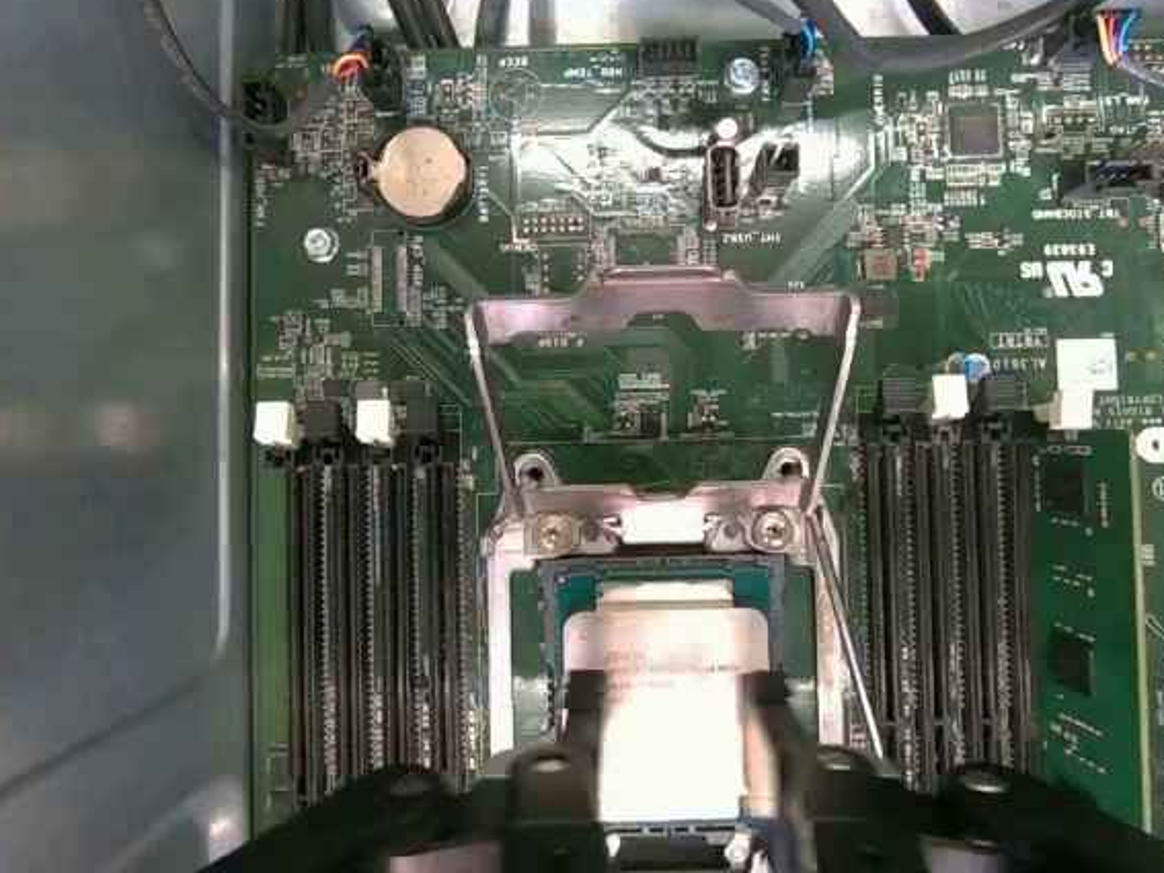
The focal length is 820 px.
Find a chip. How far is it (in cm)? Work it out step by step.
Location: (972, 124)
Opposite edges: (975, 105), (975, 157)
Size in the image = 157 − 105 = 52 px
Real size ≈ 1.2 cm
Depth = focal length × real size ÷ size in the image = 820 × 1.2 ÷ 52 = 18.9 cm
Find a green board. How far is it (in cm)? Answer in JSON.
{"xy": [945, 200], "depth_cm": 18.0}
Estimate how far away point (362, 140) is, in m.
0.182
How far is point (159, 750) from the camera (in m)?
0.147
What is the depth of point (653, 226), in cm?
18.0
